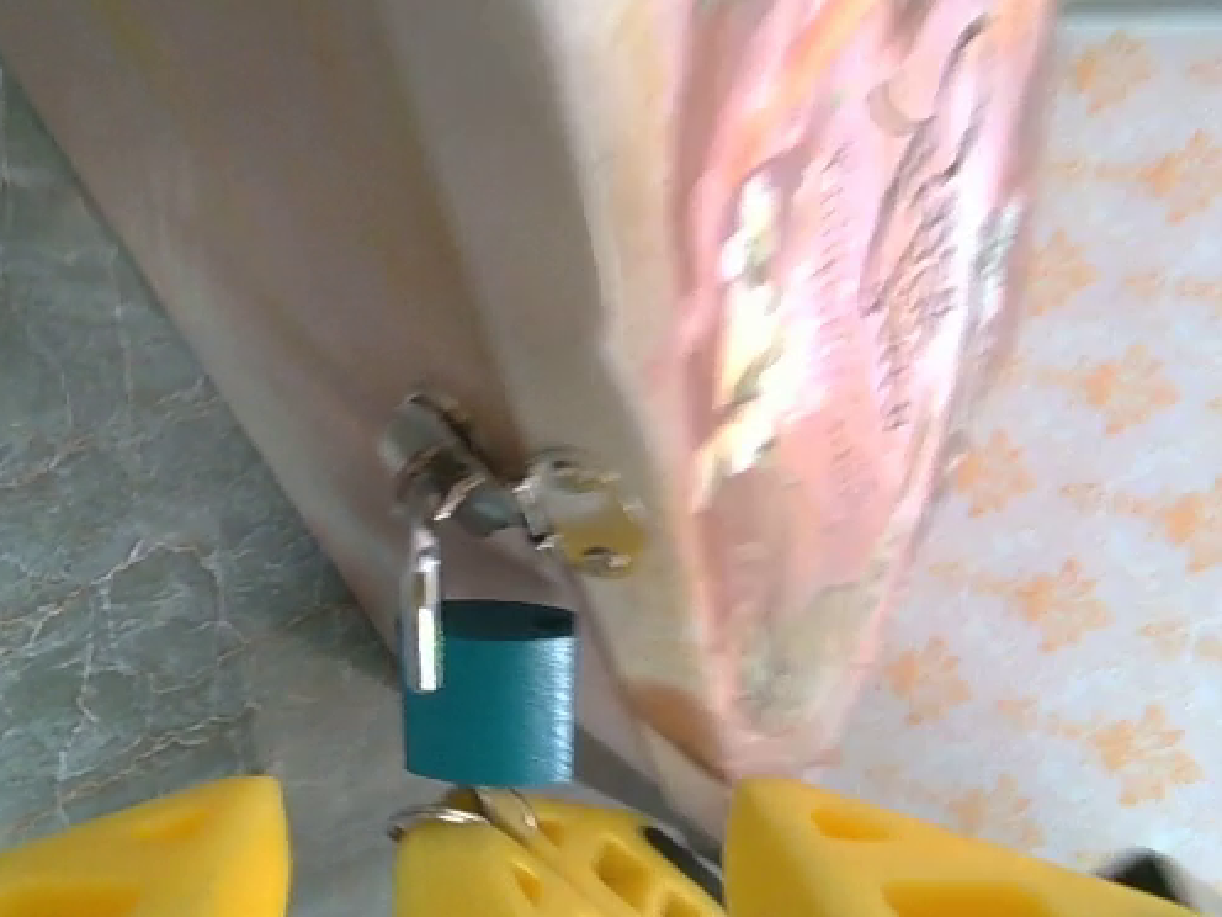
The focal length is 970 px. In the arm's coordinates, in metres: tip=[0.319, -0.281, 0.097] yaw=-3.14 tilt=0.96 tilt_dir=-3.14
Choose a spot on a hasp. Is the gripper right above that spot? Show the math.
Hasp: at (508, 494)
Spot straight below the gripper: (23, 567)
Offset right in the picture ~ 0.029 m
Offset up in the picture ~ 0.018 m
Picture right, in the arm's axes = (cos(yaw), sin(yaw)) = (cos(-3.14), sin(-3.14)) = (-1.000, -0.002)
Picture up, in the arm's axes = (-sin(yaw), cos(yaw)) = (0.002, -1.000)
Move = offset right * picture right + offset up * picture up = 0.029 * (-1.000, -0.002) + 0.018 * (0.002, -1.000) = (-0.029, -0.018) m
New position = tip + move = (0.319, -0.281) + (-0.029, -0.018) = (0.290, -0.299) m
Distance to move = sqrt((-0.029)**2 + (-0.018)**2) = 0.034 m
Lined up (within 0.02 m)? 0.034 >= 0.02, so no
